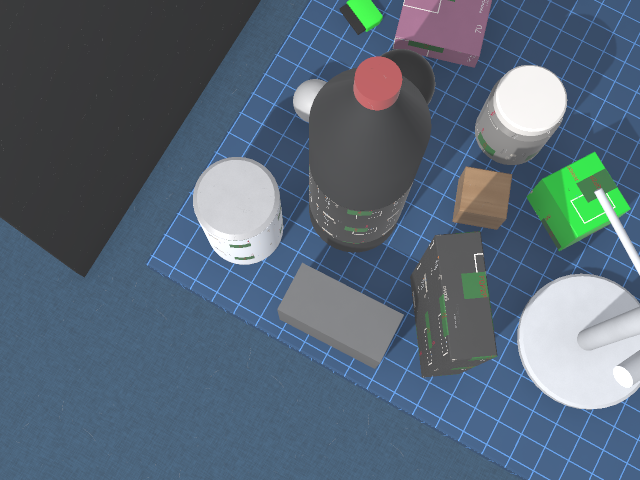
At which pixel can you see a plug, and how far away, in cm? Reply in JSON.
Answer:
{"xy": [361, 15], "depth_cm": 88.6}

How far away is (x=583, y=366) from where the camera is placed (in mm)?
802

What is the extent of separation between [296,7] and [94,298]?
73.1 cm

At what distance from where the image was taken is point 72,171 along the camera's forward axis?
1.385 metres

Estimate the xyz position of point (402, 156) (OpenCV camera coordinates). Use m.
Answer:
(0.057, -0.058, 0.602)

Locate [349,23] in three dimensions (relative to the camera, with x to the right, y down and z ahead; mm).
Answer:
(30, -222, 890)

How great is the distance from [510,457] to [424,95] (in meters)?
0.345

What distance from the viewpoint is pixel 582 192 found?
0.791 m

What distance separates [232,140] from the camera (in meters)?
0.863

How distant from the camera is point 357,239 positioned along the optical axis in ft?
2.576

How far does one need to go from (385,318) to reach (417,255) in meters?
0.102

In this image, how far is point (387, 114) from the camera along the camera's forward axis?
568mm

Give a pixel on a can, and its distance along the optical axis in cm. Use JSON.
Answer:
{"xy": [239, 209], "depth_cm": 73.4}

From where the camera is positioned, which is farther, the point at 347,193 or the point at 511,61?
the point at 511,61

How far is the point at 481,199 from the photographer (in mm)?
807

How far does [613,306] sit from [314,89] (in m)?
0.349

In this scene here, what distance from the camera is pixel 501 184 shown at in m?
0.810

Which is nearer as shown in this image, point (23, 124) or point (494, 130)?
point (494, 130)

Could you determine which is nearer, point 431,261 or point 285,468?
point 431,261
